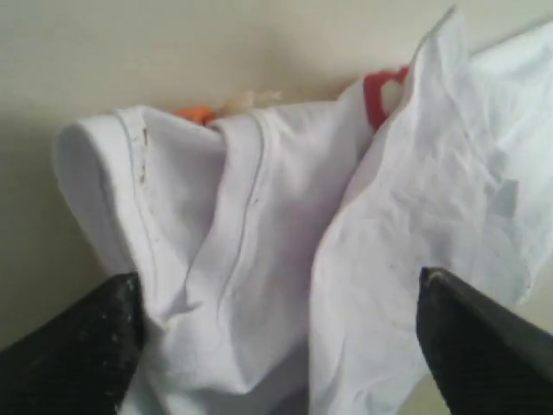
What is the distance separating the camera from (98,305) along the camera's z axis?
0.314 feet

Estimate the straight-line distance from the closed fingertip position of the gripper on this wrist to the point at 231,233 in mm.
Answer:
61

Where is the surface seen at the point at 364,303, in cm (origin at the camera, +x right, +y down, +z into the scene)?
(4.6, 5.9, 21.8)

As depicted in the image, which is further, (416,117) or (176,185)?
(416,117)

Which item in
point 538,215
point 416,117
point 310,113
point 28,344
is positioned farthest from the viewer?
point 538,215

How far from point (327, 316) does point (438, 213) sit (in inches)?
4.49

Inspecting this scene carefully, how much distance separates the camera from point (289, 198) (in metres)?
0.199

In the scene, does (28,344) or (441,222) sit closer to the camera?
(28,344)

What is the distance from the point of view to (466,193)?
272 millimetres

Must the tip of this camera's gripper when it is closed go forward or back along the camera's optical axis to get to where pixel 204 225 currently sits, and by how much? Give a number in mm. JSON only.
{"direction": "forward", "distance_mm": 52}

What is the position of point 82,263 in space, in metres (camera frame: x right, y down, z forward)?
(-0.070, 0.027, 0.155)

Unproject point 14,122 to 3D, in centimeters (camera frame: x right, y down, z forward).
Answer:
(-8.7, -2.2, 14.3)

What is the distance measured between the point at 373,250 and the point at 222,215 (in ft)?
0.326

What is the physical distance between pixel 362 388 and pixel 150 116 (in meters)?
0.155

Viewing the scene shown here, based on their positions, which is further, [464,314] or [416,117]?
[416,117]

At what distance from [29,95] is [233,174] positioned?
0.248 feet

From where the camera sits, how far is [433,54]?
0.224m

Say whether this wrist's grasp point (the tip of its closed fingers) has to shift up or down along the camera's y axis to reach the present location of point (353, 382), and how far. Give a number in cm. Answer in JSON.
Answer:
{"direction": "down", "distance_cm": 5.6}

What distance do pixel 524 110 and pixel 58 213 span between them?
42.4 cm

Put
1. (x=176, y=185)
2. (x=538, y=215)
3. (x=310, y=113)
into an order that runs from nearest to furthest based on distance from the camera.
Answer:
(x=176, y=185) → (x=310, y=113) → (x=538, y=215)

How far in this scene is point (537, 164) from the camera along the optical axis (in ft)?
1.434

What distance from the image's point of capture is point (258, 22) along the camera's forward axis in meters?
0.214

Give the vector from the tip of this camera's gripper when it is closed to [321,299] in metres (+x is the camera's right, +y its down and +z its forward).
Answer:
(0.020, 0.019, 0.073)

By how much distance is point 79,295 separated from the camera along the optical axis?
15.5 centimetres

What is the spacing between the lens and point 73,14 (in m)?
0.156

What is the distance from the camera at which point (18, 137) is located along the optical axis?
14.4 centimetres

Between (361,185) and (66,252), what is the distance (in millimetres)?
138
